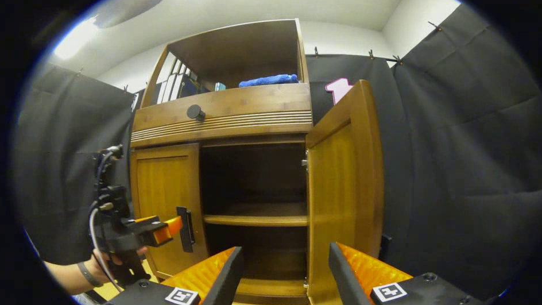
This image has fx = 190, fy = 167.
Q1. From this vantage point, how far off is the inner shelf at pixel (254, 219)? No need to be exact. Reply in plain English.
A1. 48 cm.

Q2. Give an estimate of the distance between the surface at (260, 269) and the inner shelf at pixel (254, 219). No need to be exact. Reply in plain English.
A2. approx 46 cm

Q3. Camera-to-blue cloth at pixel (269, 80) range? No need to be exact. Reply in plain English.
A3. Depth: 52 cm.

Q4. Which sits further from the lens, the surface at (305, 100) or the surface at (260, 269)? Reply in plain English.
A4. The more distant is the surface at (260, 269).

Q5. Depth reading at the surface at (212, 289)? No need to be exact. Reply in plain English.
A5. Looks like 7 cm.

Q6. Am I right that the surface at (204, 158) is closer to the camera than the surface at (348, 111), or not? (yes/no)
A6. no

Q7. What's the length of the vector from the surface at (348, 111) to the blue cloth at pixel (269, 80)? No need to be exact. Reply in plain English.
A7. My estimate is 40 cm.

